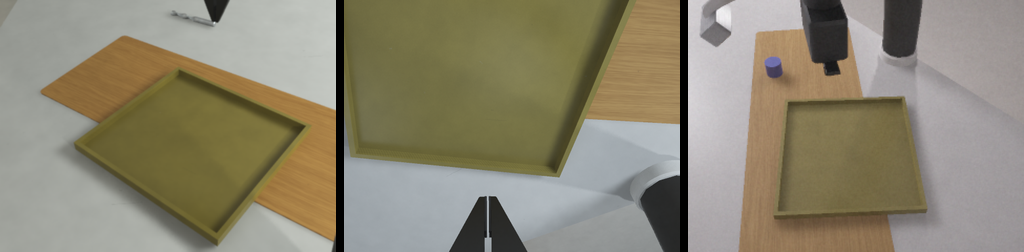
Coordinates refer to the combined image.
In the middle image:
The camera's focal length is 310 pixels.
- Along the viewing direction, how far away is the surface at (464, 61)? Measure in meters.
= 0.299
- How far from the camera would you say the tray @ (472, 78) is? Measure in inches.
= 12.2
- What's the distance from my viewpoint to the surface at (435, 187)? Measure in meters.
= 0.413
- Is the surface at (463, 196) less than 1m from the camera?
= Yep.
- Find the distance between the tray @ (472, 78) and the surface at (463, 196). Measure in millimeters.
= 193
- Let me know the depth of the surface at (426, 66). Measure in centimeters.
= 29.8
